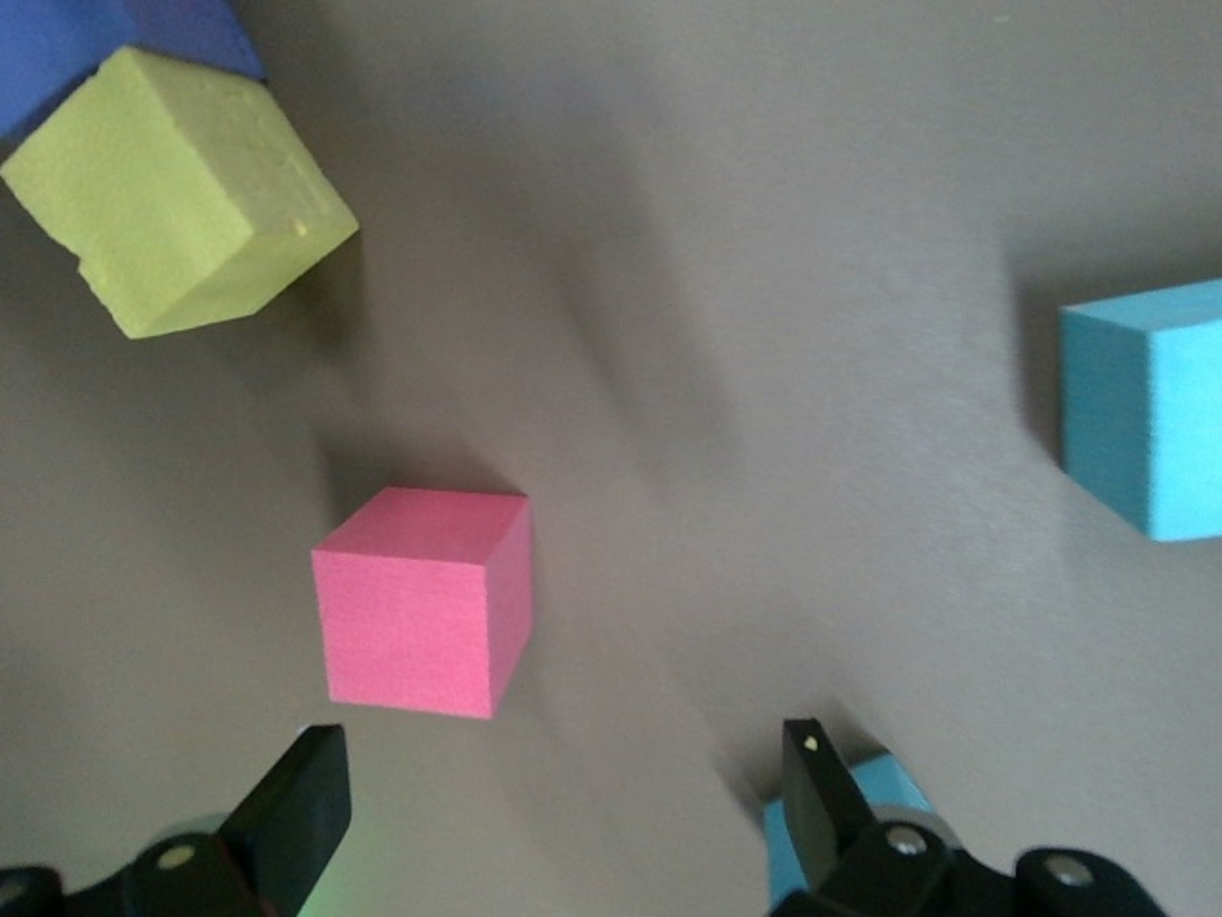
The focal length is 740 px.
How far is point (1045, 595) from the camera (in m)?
0.267
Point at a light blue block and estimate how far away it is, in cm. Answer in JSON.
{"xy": [1148, 402], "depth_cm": 19.2}
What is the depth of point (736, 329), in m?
0.255
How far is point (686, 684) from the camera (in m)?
0.301
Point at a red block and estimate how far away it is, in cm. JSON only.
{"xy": [421, 602], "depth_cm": 24.1}
